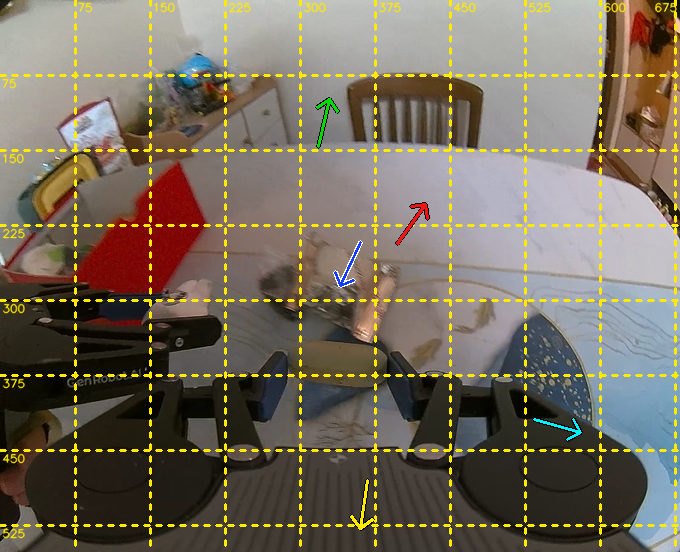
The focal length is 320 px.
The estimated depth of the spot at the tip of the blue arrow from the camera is 249 millimetres.
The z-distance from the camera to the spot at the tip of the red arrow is 381 millimetres.
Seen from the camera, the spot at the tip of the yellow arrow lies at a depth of 38 millimetres.
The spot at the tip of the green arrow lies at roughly 1050 millimetres from the camera.
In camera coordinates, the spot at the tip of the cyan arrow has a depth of 51 millimetres.
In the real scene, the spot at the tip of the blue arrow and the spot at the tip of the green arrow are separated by 1059 millimetres, point to point.
